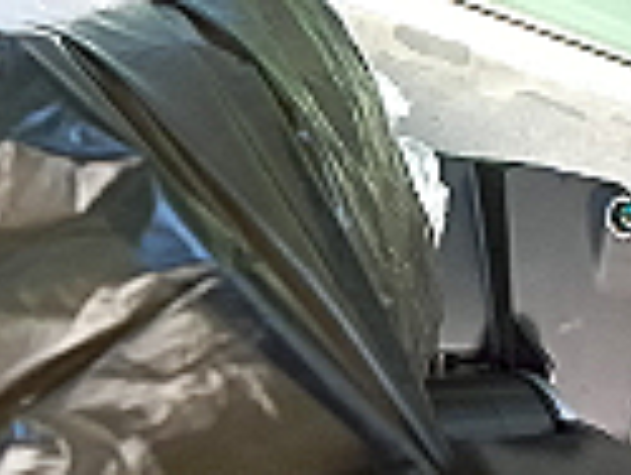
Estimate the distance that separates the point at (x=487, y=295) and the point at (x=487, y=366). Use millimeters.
Approx. 85 millimeters
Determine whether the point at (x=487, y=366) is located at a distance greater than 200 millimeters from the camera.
Yes
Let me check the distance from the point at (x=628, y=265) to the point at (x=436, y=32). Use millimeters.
Approx. 520 millimeters
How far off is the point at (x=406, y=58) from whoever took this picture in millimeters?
Approx. 828 millimeters
